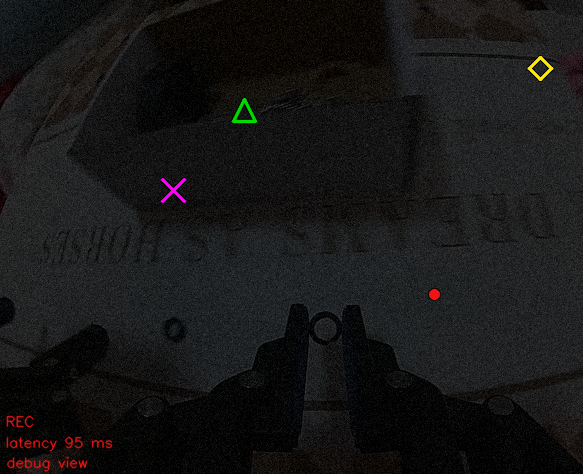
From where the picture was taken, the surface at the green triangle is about 22.1cm away.
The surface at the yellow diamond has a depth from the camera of 17.9cm.
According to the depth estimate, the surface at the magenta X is 18.2cm from the camera.
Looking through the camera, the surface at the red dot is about 14.5cm away.
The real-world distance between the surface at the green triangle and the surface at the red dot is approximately 17.2cm.
